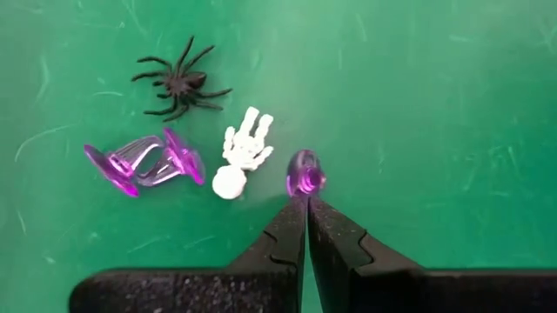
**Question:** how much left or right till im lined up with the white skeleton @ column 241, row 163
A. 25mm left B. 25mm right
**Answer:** A.

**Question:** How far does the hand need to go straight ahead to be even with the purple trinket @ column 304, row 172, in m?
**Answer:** 0.009m

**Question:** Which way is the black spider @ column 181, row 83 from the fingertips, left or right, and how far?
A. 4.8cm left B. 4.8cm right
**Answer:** A.

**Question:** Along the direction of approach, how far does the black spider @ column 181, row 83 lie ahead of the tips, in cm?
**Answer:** 1.5cm

